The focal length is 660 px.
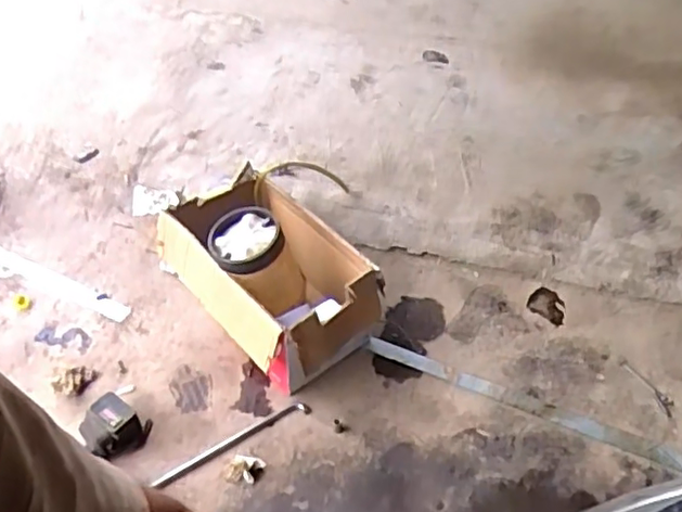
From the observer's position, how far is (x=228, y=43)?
217.9 cm

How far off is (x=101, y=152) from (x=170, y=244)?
2.013 ft

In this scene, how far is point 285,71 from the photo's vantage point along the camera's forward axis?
2091 millimetres

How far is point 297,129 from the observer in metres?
1.999

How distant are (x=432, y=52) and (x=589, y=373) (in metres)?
1.064

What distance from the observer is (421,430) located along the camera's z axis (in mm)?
1556

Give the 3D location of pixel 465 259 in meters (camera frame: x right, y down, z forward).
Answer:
(0.353, 0.011, 1.840)

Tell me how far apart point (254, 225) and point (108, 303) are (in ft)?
1.665

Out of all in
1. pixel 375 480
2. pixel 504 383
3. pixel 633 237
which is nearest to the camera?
pixel 375 480

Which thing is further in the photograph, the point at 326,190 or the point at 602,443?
the point at 326,190

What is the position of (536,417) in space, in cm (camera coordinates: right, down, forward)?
(48.0, 39.6, 158.9)

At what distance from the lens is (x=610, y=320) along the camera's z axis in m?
1.735

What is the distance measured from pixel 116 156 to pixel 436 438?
128.1 centimetres

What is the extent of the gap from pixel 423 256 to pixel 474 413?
1.591 ft

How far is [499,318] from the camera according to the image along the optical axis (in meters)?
1.751

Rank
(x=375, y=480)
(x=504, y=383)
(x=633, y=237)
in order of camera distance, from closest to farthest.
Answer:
(x=375, y=480) → (x=504, y=383) → (x=633, y=237)

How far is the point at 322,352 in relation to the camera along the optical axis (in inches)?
57.99

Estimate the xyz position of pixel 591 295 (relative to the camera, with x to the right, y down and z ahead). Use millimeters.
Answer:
(696, 110, 1788)

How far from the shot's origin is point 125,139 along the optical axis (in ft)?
6.822

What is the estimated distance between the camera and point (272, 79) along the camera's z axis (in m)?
2.123

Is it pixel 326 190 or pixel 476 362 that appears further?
pixel 326 190

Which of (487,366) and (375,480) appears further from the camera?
(487,366)

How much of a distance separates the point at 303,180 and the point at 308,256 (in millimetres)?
346
